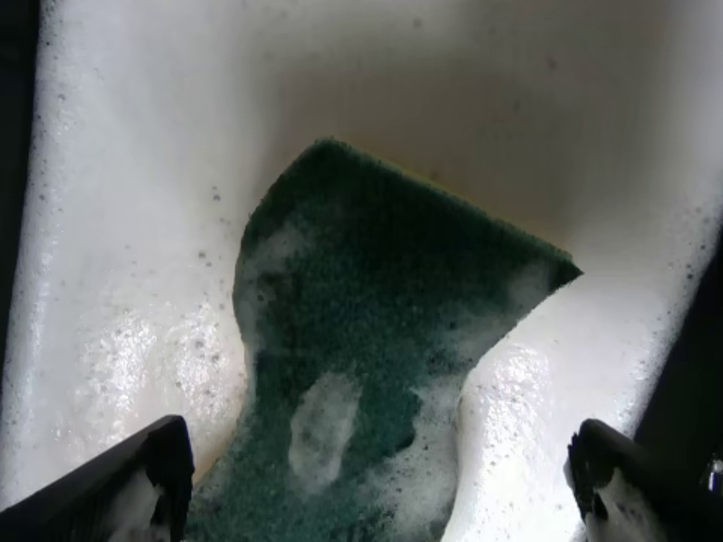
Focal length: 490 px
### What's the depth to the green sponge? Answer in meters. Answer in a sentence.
The green sponge sits about 0.10 metres away.

